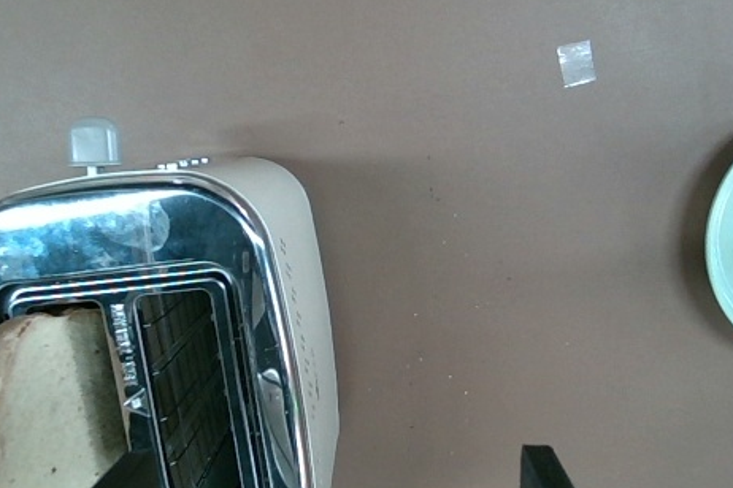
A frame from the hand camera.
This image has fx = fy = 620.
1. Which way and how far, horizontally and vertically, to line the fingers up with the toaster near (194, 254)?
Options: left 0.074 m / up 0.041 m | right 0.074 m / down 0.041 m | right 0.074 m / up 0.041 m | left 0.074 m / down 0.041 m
left 0.074 m / up 0.041 m
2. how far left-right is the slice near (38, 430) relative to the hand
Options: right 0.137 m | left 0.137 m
left 0.137 m
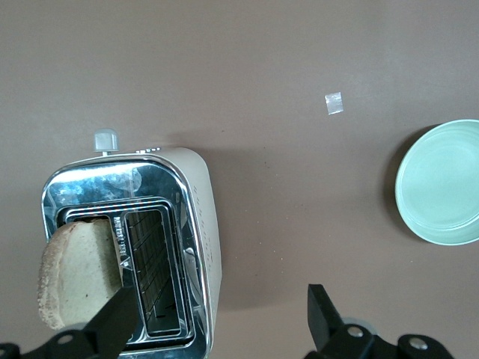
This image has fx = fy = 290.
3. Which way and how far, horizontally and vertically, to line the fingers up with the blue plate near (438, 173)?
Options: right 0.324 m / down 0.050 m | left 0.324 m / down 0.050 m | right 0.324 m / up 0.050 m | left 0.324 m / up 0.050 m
right 0.324 m / up 0.050 m
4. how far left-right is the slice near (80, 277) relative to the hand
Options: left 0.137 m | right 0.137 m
left 0.137 m
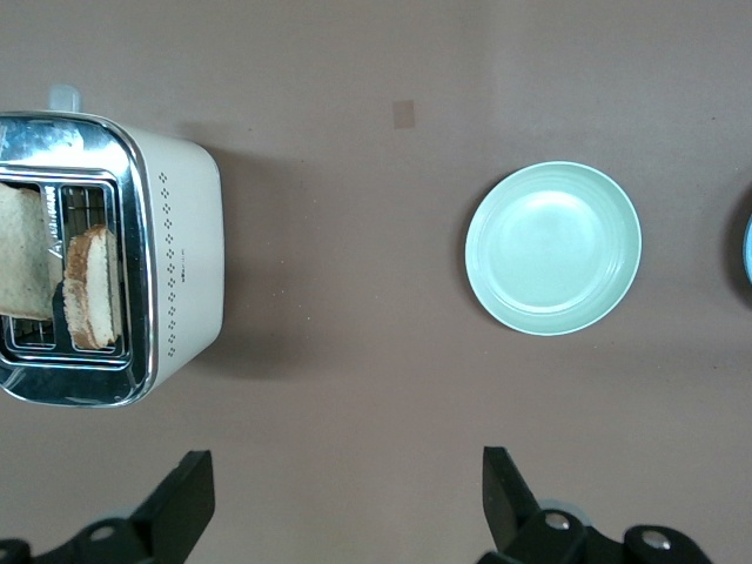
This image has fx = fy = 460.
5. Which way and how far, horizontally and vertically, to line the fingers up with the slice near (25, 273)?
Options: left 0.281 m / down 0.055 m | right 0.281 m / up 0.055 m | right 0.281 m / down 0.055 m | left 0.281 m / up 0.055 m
left 0.281 m / up 0.055 m
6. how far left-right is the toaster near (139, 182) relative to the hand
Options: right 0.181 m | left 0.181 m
left 0.181 m
